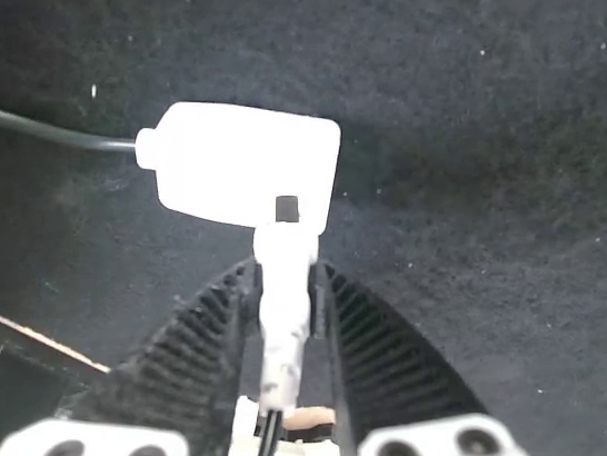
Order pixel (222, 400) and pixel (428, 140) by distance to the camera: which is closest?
pixel (222, 400)
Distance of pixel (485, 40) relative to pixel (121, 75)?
9.5 cm
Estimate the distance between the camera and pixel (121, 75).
13.7 cm
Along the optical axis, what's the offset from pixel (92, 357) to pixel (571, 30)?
-11.2 cm
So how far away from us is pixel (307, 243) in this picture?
12.9 cm
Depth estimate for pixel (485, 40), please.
12.0 cm
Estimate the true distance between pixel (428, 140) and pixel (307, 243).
4.6 cm
